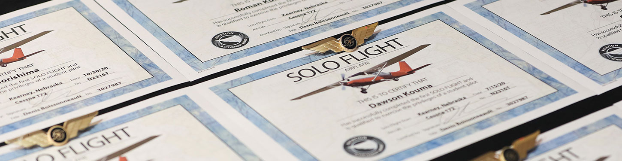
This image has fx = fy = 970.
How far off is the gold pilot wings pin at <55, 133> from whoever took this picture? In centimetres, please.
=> 76.4 centimetres or so.
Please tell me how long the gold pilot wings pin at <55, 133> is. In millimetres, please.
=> Roughly 74 millimetres.
